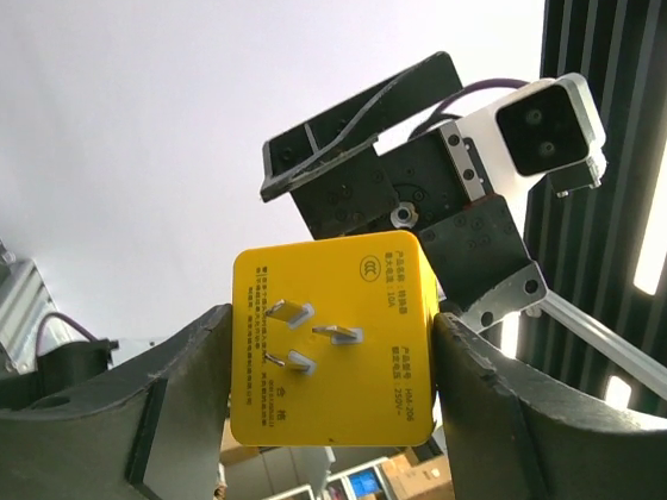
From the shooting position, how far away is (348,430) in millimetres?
119

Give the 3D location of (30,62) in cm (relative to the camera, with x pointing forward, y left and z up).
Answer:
(63.6, 40.9, 25.3)

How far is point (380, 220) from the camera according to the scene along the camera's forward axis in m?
0.260

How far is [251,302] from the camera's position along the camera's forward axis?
138 mm

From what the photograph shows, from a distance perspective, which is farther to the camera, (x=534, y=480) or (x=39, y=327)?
(x=39, y=327)

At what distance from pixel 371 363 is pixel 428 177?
158mm

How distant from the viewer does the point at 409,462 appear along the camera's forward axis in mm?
4036

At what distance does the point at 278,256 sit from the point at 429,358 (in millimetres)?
53

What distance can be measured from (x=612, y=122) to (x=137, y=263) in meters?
2.221

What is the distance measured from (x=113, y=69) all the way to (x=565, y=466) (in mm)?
757

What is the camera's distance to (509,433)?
8.0 cm

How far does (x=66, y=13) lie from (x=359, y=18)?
41.5 centimetres

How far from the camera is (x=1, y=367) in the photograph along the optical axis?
1.826ft

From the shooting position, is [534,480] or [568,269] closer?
[534,480]

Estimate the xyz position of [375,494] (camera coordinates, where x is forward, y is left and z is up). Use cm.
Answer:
(385.5, -36.0, -208.2)

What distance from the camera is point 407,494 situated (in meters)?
3.756

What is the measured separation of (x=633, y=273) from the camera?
7.887 feet

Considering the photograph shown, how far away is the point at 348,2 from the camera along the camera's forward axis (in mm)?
726

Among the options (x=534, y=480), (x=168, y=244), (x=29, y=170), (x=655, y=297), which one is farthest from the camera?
(x=655, y=297)

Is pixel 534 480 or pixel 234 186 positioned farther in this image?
pixel 234 186

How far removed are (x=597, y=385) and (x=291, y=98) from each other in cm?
309.1

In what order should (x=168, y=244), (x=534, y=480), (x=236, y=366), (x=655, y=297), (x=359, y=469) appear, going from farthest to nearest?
1. (x=359, y=469)
2. (x=655, y=297)
3. (x=168, y=244)
4. (x=236, y=366)
5. (x=534, y=480)

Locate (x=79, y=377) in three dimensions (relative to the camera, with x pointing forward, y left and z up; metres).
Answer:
(0.476, 0.262, -0.132)
